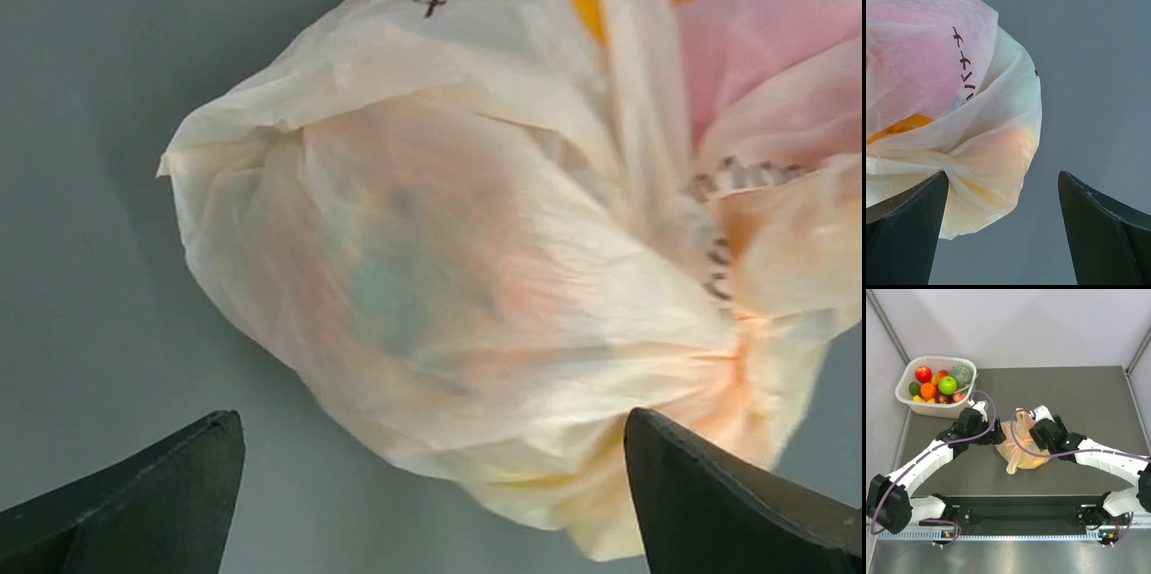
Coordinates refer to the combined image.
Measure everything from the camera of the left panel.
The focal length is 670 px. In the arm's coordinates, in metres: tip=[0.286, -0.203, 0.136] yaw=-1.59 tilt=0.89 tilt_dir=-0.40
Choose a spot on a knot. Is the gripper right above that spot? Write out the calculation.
Knot: at (732, 320)
Going straight down, the gripper lands at: (368, 399)
Error right in the picture ≈ 0.096 m
Error up in the picture ≈ 0.022 m
Picture right, in the arm's axes = (cos(yaw), sin(yaw)) = (cos(-1.59), sin(-1.59)) = (-0.019, -1.000)
Picture up, in the arm's axes = (-sin(yaw), cos(yaw)) = (1.000, -0.019)
Move = error right * picture right + error up * picture up = 0.096 * (-0.019, -1.000) + 0.022 * (1.000, -0.019) = (0.020, -0.096) m
Target = tip + move = (0.286, -0.203) + (0.020, -0.096) = (0.306, -0.299) m
Distance to move = sqrt(0.020^2 + (-0.096)^2) = 0.098 m
Lined up (within 0.02 m)? 0.098 >= 0.02, so no
